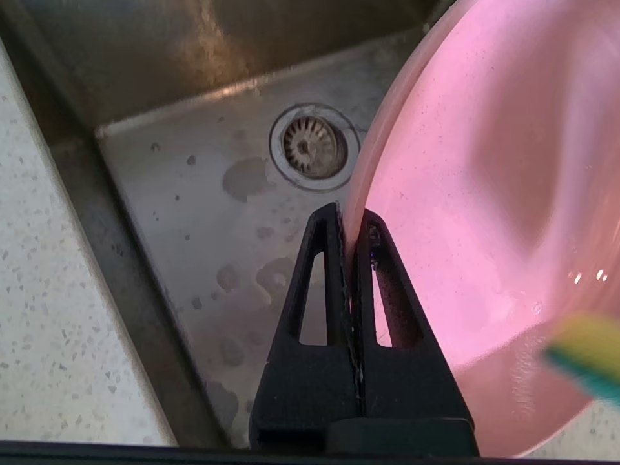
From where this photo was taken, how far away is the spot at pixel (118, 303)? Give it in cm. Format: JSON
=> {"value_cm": 23.9}
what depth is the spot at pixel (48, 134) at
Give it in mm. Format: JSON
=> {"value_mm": 263}
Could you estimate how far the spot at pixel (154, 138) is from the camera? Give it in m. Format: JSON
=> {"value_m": 0.472}
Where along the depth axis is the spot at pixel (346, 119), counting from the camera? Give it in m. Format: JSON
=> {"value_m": 0.541}
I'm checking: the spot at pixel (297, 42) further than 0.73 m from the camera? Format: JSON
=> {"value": false}
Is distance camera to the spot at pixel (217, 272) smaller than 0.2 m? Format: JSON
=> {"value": false}
